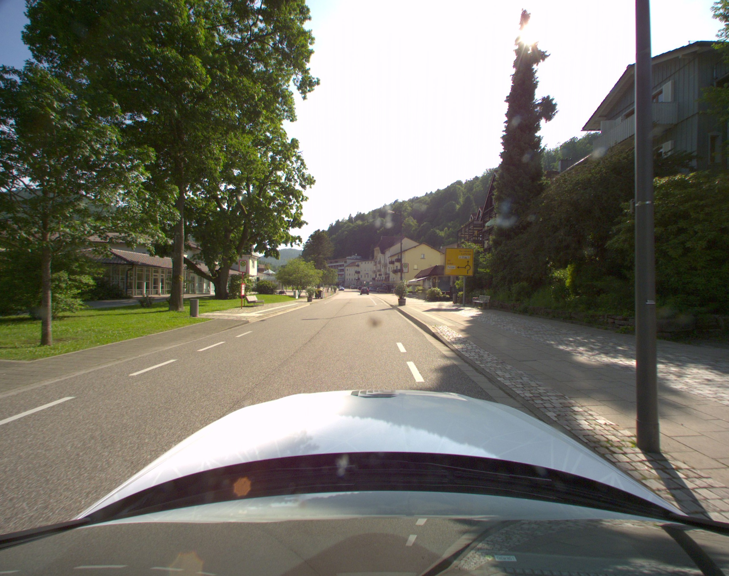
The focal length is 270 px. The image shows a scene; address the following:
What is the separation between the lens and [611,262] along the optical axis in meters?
12.7

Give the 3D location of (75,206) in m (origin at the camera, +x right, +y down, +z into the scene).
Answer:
(-7.55, -2.02, 6.99)

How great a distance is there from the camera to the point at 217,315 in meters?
13.4

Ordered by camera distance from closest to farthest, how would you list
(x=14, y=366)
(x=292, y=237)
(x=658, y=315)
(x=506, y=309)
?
(x=14, y=366), (x=658, y=315), (x=506, y=309), (x=292, y=237)

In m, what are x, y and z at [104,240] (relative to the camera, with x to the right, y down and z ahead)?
(-7.54, -1.28, 7.75)

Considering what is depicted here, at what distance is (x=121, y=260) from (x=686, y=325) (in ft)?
127

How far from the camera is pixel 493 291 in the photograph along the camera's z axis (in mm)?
20098

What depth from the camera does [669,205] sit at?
815 cm

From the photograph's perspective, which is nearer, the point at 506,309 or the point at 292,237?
the point at 506,309

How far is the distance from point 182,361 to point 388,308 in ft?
49.4

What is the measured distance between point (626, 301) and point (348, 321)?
989 centimetres

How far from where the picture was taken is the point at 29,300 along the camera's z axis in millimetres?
9436

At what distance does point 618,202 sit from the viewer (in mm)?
10723

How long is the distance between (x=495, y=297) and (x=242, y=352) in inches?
622

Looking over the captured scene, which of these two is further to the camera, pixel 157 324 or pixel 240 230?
pixel 240 230

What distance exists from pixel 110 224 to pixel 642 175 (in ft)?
44.2

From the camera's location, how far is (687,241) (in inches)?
289

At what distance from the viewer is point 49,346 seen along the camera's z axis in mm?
7000

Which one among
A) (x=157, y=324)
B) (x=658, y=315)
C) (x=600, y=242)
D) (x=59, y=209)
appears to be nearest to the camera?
(x=59, y=209)

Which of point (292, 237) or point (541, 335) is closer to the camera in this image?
point (541, 335)

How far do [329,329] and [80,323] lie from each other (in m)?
9.08

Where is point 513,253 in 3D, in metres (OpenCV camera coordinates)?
(9.57, -2.18, 18.21)

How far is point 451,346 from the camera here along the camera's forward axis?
6920mm
